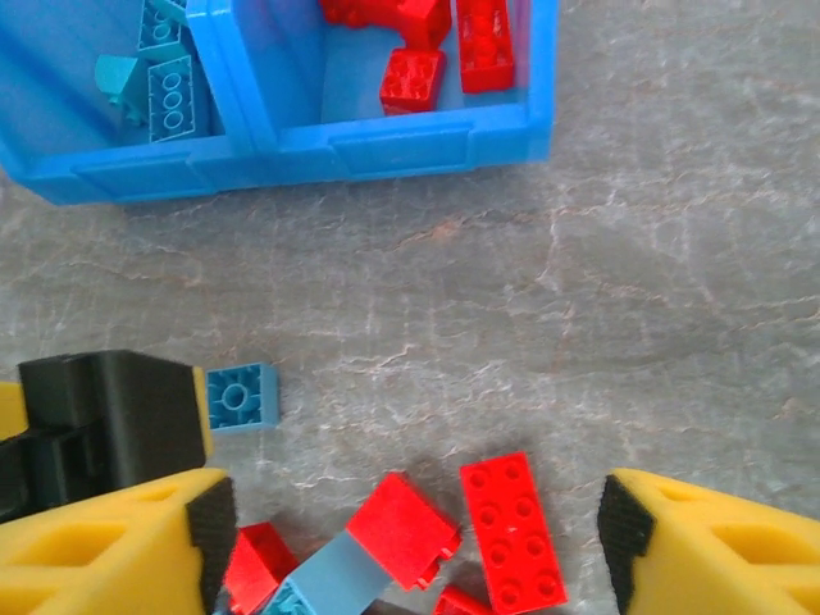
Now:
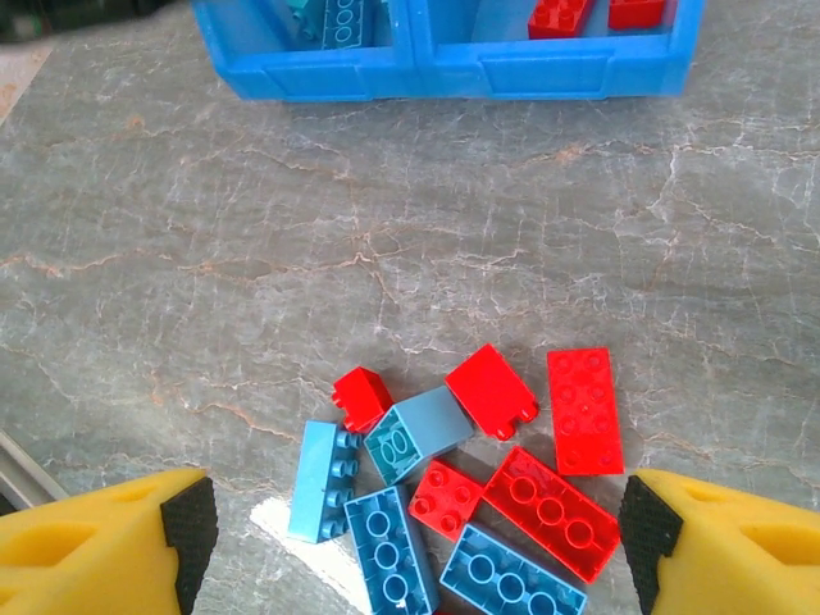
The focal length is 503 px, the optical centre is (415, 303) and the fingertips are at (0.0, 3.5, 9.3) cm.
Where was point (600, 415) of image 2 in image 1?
[530, 535]
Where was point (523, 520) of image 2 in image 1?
out of view
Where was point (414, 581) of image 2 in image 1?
out of view
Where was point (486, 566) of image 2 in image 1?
out of view
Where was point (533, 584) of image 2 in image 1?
out of view
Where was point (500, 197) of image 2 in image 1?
[379, 287]
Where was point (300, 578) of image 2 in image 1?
out of view
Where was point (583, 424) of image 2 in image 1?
[514, 550]
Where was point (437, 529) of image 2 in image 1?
out of view
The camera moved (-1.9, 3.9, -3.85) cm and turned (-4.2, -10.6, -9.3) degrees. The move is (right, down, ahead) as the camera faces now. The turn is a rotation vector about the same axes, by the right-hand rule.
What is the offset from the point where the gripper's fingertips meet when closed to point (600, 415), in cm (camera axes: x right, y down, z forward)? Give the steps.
In image 1: (530, 535)
Lens distortion: small
Without the rotation = (530, 535) rotated by (4.2, 10.6, 9.3) degrees = (589, 526)
Disparity in y = 526 - 415 = 111 px
Pixels from centre = 526 - 303 = 223 px
Depth = (focal length * move down - pixels from centre * move ahead) / disparity = (503 * 3.9 - 223 * (-3.85)) / 111 = (1961.7 - (-858.55)) / 111 = 2820.25 / 111 = 25.4 cm
Right of the camera = (x - centre x) * depth / focal length = (600 - 415) * 25.4 / 503 = 9.3 cm
Down from the camera = (y - centre y) * depth / focal length = (415 - 303) * 25.4 / 503 = 5.7 cm
From the fingertips = (right, down, depth) - fingertips = (9.3, 5.7, 25.4) - (0.0, 3.5, 9.3) = (9.3, 2.2, 16.1) cm
Is that point where the fingertips would close? no
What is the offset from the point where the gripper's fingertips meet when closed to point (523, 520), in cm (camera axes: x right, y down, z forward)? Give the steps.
In image 1: out of view, so can't triangulate
Estimated depth: about 25.0 cm
Right of the camera = (x - centre x) * depth / focal length = (523 - 415) * 25.0 / 503 = 5.4 cm
Down from the camera = (y - centre y) * depth / focal length = (520 - 303) * 25.0 / 503 = 10.8 cm
From the fingertips = (right, down, depth) - fingertips = (5.4, 10.8, 25.0) - (0.0, 3.5, 9.3) = (5.4, 7.3, 15.7) cm
Is that point where the fingertips would close? no
